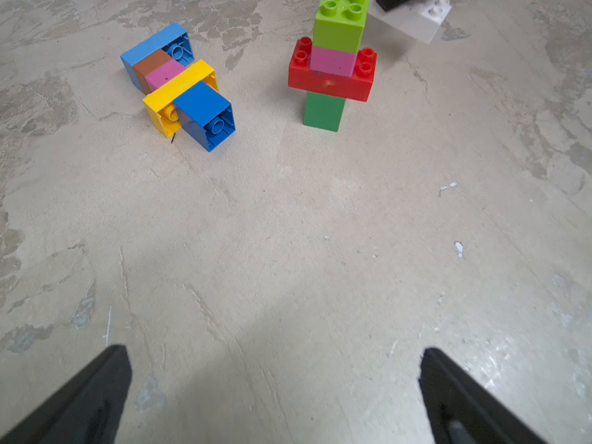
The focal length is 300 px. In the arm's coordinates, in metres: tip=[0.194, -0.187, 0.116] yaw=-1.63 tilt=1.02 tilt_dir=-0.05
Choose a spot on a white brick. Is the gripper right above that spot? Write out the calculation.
White brick: pixel (416, 18)
Spot straight below the gripper: (280, 375)
Offset right in the picture ≈ 0.121 m
Offset up in the picture ≈ 0.250 m
Picture right, in the arm's axes = (cos(yaw), sin(yaw)) = (cos(-1.63), sin(-1.63)) = (-0.059, -0.998)
Picture up, in the arm's axes = (-sin(yaw), cos(yaw)) = (0.998, -0.059)
Move = offset right * picture right + offset up * picture up = 0.121 * (-0.059, -0.998) + 0.250 * (0.998, -0.059) = (0.242, -0.136) m
Goal = tip + move = (0.194, -0.187) + (0.242, -0.136) = (0.436, -0.323) m
Distance to move = sqrt(0.242^2 + (-0.136)^2) = 0.278 m
Lined up (within 0.02 m)? 0.278 >= 0.02, so no
